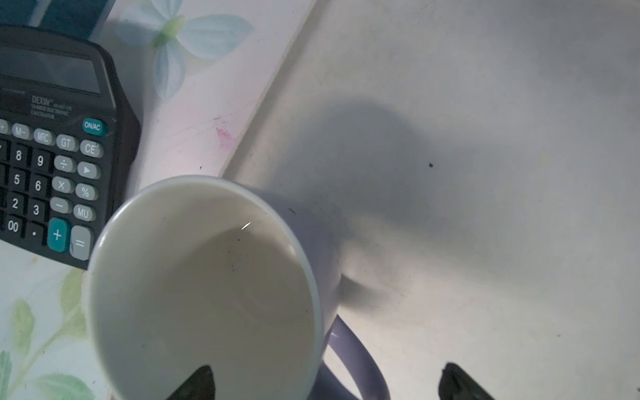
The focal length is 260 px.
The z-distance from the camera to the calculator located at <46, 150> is 0.201 m.
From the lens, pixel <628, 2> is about 0.156 m away.
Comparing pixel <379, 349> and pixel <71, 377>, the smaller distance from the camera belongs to pixel <379, 349>.
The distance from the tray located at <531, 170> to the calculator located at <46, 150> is 0.326 m.
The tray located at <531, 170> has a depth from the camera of 0.153 m.
